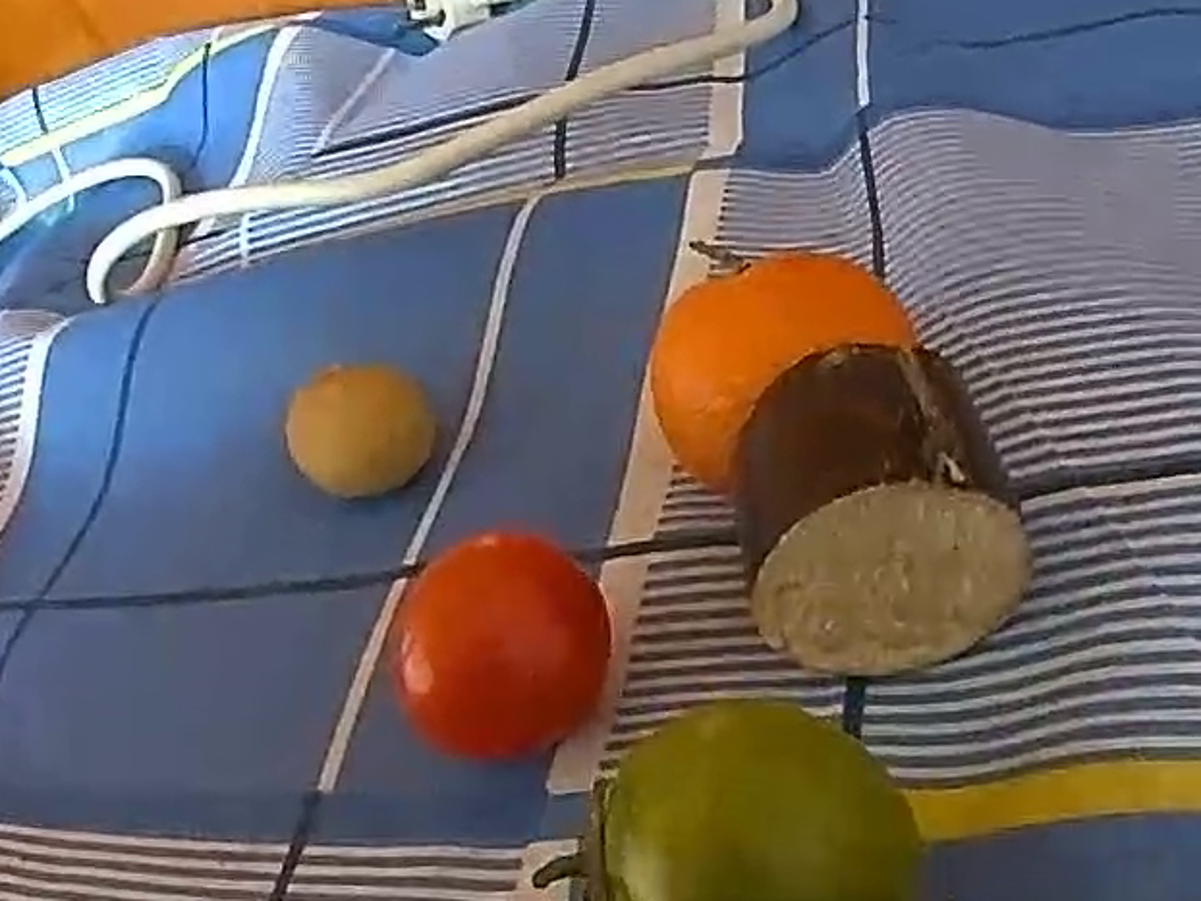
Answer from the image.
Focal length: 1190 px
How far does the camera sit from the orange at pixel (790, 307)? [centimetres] 15.8
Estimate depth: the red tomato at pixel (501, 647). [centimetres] 14.8
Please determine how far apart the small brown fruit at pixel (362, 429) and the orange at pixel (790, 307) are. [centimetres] 8.5
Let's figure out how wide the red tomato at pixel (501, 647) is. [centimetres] 2.9
